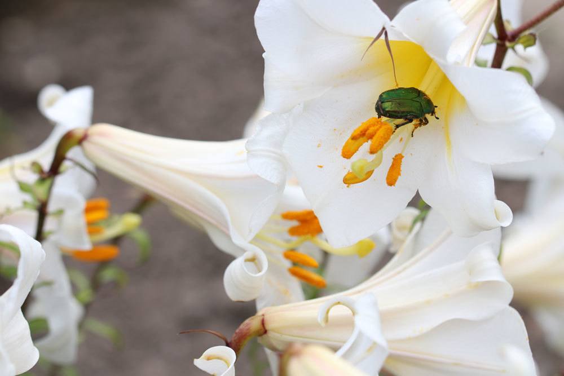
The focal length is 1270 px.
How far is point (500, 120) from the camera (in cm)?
33.0
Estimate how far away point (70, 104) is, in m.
0.445
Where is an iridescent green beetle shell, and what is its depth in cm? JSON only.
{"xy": [404, 104], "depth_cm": 36.2}
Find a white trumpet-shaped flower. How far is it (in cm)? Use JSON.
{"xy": [197, 191], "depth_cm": 40.4}
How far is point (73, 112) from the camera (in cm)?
43.9
